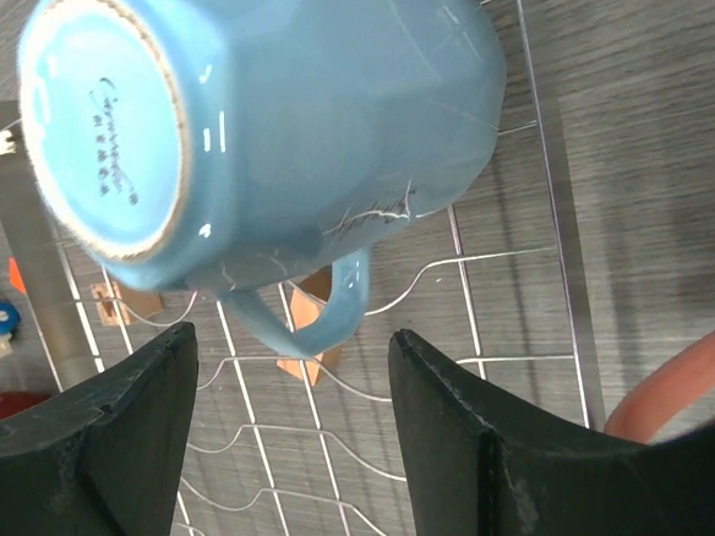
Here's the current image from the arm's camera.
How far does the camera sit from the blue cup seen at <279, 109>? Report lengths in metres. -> 0.089 m.
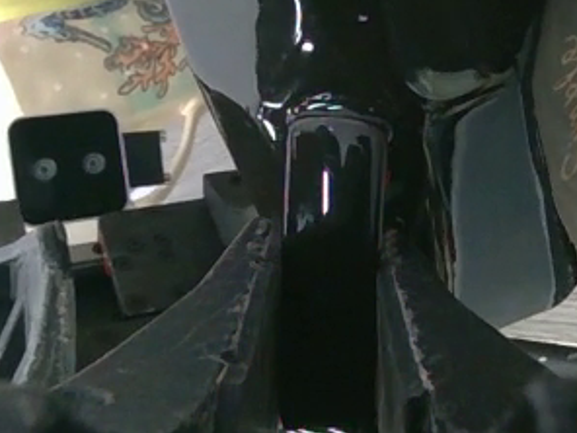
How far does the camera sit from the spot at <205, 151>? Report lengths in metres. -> 0.511 m.
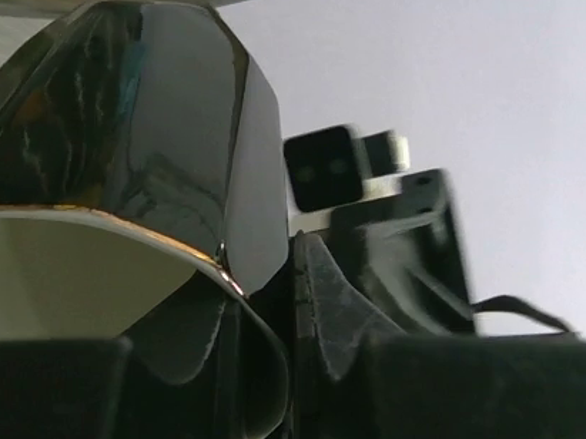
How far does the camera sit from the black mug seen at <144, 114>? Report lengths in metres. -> 0.122 m.
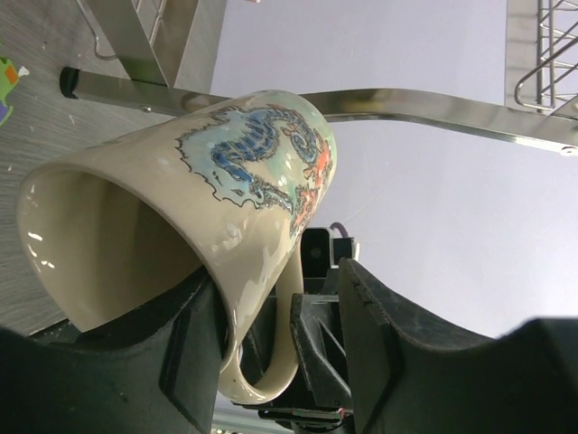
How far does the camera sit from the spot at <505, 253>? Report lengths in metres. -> 0.815 m.
